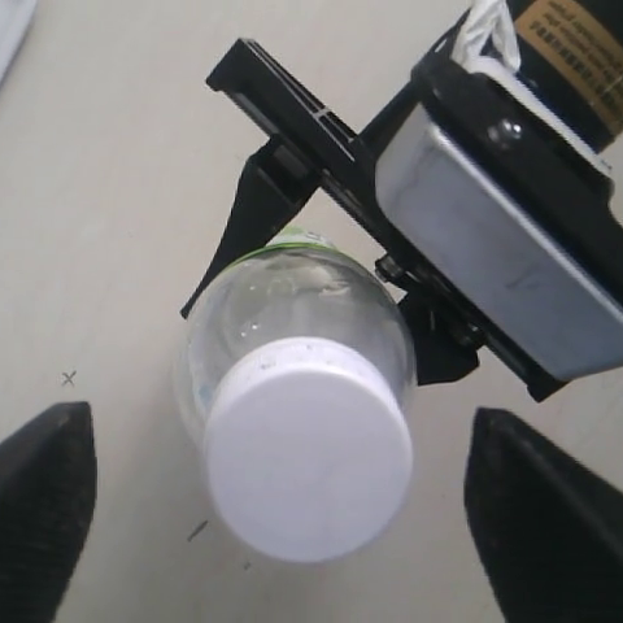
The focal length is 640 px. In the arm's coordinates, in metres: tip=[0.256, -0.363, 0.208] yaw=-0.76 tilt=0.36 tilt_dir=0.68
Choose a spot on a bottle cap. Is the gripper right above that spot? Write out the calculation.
Bottle cap: at (309, 448)
Going straight down, the gripper lands at: (290, 453)
Offset right in the picture ≈ 0.002 m
Offset up in the picture ≈ 0.004 m
Picture right, in the arm's axes = (cos(yaw), sin(yaw)) = (cos(-0.76), sin(-0.76)) = (0.725, -0.689)
Picture up, in the arm's axes = (-sin(yaw), cos(yaw)) = (0.689, 0.725)
Move = offset right × picture right + offset up × picture up = 0.002 × (0.725, -0.689) + 0.004 × (0.689, 0.725) = (0.004, 0.002) m
Target = tip + move = (0.256, -0.363) + (0.004, 0.002) = (0.260, -0.361) m
Distance to move = √(0.004² + 0.002²) = 0.004 m
Lined up (within 0.02 m)? 0.004 < 0.02, so yes
